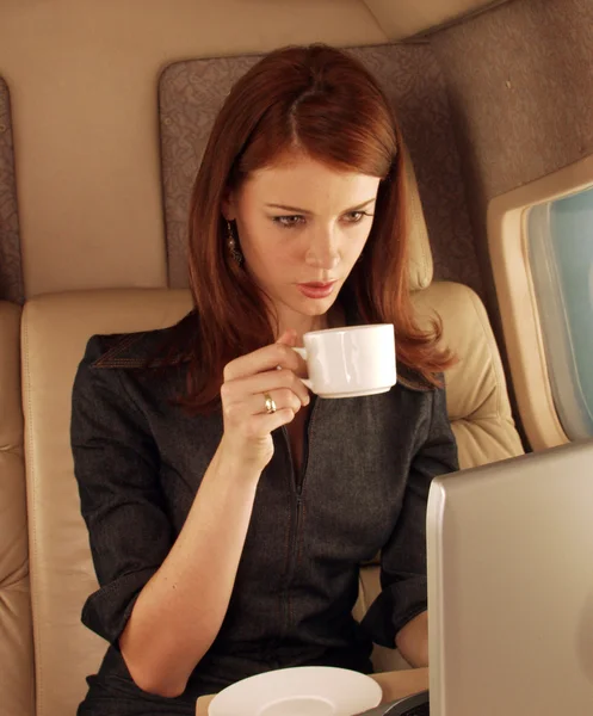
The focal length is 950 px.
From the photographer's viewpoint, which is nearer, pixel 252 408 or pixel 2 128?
pixel 252 408

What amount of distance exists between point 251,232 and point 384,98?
0.91 feet

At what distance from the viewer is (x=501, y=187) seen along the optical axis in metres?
1.77

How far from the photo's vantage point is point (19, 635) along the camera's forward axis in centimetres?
156

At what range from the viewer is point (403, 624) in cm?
139

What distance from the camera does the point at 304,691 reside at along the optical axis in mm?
923

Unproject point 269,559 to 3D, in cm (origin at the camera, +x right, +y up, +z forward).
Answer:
(-4, -29, 136)

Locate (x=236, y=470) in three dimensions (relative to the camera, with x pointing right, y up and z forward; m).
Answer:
(-0.07, -0.13, 1.14)

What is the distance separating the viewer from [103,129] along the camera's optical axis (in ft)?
5.84

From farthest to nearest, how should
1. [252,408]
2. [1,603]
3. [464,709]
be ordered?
[1,603] → [252,408] → [464,709]

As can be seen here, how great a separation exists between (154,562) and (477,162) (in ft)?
3.37

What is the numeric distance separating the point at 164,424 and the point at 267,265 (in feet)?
0.91

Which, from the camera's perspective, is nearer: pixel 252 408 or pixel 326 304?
pixel 252 408

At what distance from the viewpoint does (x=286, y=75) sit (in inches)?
52.4

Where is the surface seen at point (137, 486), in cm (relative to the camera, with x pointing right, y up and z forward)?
(-23, -18, 135)

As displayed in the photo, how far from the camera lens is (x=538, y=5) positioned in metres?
1.53

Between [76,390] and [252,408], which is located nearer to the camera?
[252,408]

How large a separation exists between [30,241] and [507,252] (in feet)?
2.90

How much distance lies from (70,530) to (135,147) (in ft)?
2.37

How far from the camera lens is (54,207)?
1.77 m

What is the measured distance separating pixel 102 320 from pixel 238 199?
1.30ft

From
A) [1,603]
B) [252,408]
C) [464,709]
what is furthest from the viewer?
[1,603]

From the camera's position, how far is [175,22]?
1.81 metres
